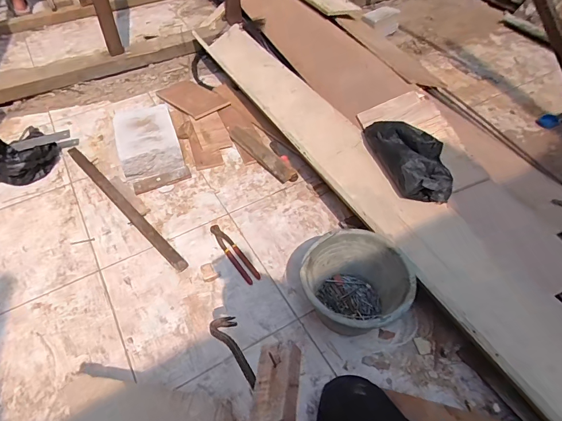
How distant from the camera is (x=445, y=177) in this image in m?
1.010

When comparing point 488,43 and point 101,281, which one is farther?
point 488,43

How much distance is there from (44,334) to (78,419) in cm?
29.8

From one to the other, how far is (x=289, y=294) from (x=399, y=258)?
0.291 metres

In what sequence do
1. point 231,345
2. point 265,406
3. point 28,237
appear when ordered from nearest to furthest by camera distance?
point 265,406
point 231,345
point 28,237

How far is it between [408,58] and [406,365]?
1.326 m

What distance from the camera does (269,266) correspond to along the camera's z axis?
1.026m

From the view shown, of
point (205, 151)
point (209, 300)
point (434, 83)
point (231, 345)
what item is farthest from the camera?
point (434, 83)

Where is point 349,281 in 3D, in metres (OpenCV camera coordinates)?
(0.175, 0.185, 0.969)

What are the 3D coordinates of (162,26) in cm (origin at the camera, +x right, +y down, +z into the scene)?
(-63.5, -98.8, 196.6)

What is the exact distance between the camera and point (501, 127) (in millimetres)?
1407

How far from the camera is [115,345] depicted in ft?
2.867

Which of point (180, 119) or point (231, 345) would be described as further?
point (180, 119)

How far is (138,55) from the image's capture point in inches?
65.18

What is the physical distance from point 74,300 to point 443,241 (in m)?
0.951

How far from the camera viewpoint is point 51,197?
1184 millimetres

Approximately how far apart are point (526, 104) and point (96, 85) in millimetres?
1795

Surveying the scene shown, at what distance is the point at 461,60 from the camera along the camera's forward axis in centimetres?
174.4

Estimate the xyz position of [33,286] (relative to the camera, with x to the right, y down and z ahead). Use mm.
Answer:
(-664, 204, 965)

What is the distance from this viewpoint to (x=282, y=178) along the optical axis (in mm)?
1213

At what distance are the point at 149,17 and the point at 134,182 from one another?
4.344ft

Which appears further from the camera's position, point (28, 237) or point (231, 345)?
point (28, 237)

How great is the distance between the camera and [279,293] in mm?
973
